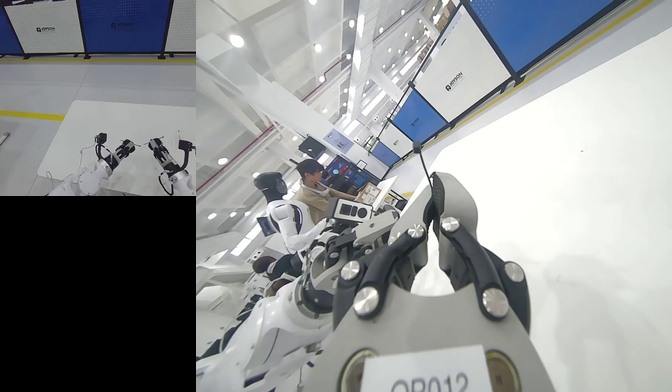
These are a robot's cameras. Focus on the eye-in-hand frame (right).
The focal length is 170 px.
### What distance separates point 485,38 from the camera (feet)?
6 ft

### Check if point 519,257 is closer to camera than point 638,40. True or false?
true

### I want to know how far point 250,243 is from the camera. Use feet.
11 ft

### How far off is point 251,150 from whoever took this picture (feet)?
12 ft

